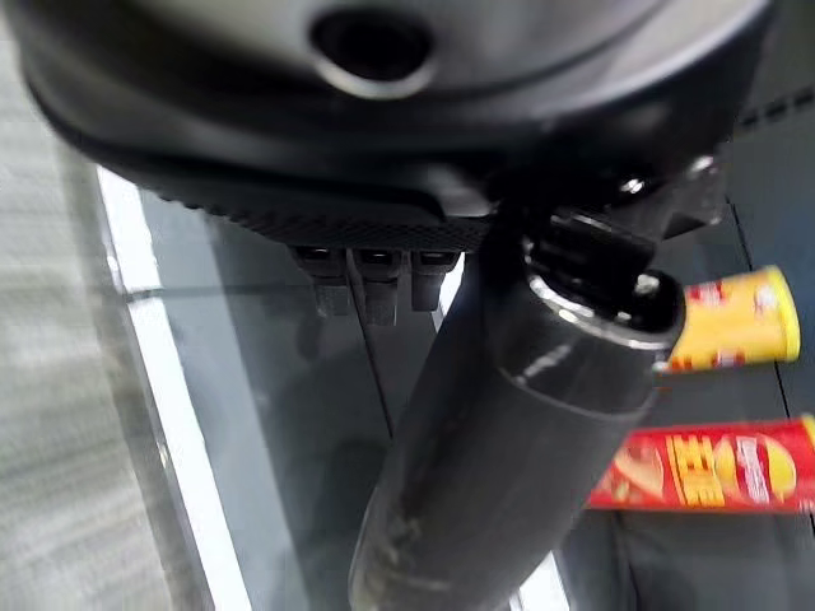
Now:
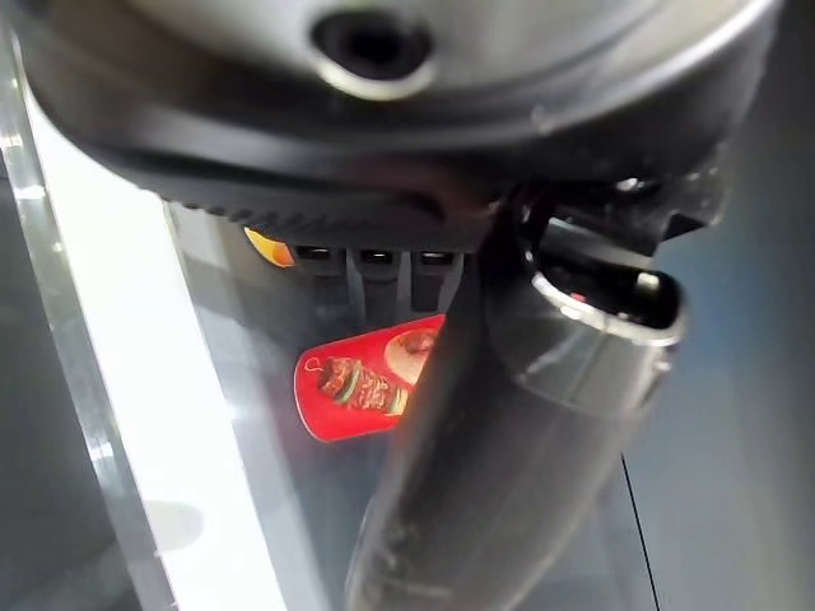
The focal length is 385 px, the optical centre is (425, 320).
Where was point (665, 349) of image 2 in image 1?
on the gripper
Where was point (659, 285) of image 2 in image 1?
on the gripper
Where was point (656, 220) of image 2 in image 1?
on the gripper
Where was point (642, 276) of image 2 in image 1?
on the gripper
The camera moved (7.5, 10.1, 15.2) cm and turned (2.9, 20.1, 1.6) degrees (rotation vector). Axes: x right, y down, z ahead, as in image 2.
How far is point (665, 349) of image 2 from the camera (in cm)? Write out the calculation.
Match in image 1: it moves with the camera, so can't triangulate
Depth ≈ 5.6 cm
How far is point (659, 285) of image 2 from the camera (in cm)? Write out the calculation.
Match in image 1: it moves with the camera, so can't triangulate
Depth ≈ 6.5 cm
